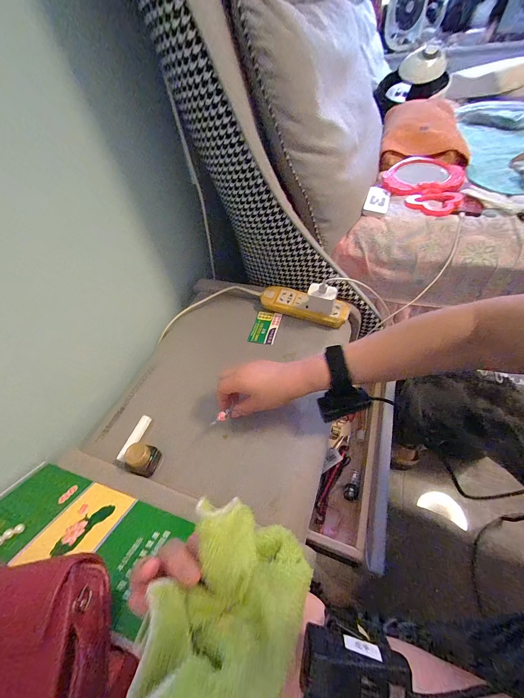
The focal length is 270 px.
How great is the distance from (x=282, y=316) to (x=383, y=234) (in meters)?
0.312

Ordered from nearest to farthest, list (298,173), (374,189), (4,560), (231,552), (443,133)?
(231,552) → (4,560) → (298,173) → (374,189) → (443,133)

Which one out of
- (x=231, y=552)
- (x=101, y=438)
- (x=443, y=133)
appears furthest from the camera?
(x=443, y=133)

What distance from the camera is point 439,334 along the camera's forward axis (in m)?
0.324

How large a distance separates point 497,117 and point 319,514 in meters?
1.502

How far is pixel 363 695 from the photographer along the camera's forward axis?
6.87 inches

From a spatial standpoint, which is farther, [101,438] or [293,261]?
[293,261]

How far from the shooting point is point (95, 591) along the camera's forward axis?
255mm

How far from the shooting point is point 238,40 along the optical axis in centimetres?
42.0

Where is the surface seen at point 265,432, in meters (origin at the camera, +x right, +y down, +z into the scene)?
(0.005, 0.130, 0.423)

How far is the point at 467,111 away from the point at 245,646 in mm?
1641

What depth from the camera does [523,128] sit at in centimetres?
95.8

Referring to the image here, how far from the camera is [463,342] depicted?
0.317m

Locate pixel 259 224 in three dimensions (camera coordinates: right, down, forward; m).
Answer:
(-0.005, -0.231, 0.503)

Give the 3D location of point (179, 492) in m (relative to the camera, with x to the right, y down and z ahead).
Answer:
(-0.114, 0.199, 0.376)

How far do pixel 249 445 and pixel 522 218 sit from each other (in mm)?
764

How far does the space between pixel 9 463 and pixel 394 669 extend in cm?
71.4

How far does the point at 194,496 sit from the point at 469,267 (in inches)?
27.39

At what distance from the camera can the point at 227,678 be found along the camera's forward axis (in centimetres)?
14.6

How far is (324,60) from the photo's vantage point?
527 mm

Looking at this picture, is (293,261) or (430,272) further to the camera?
(430,272)

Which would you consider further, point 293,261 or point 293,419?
point 293,261

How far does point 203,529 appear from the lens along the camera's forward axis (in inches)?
7.44
